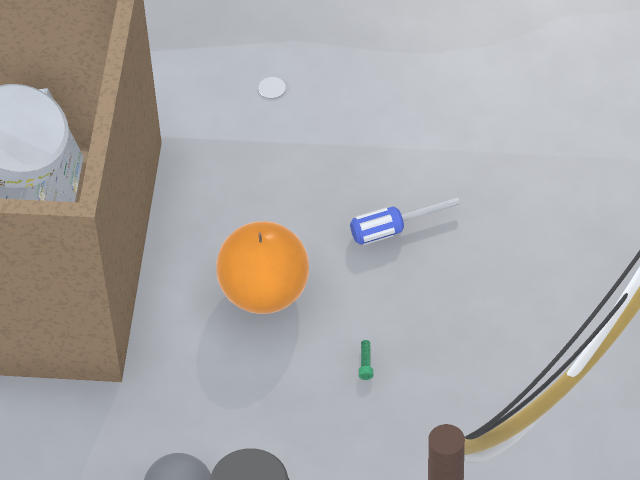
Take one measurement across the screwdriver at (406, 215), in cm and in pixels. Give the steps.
Physical span ~ 10.0 cm
Endpoints: (352, 232), (459, 200)
Span in pixels = sqrt((459 - 352)**2 + (232 - 200)**2) = 112 px
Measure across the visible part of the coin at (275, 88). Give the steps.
Physical span ~ 2.4 cm
Endpoints: (258, 88), (285, 88)
Span in pixels = 285 - 258 = 27 px
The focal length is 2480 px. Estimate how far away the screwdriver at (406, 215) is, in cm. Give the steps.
Depth = focal length * physical span / span in pixels = 2480 * 10.0 / 112 = 221.4 cm
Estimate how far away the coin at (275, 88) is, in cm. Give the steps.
Depth = focal length * physical span / span in pixels = 2480 * 2.4 / 27 = 220.4 cm
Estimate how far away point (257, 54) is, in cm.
227.6
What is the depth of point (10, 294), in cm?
197.1
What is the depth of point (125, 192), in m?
2.02
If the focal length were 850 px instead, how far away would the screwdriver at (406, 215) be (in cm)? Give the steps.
Depth = focal length * physical span / span in pixels = 850 * 10.0 / 112 = 75.9 cm
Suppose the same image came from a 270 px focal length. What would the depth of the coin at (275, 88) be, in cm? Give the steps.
Depth = focal length * physical span / span in pixels = 270 * 2.4 / 27 = 24.0 cm
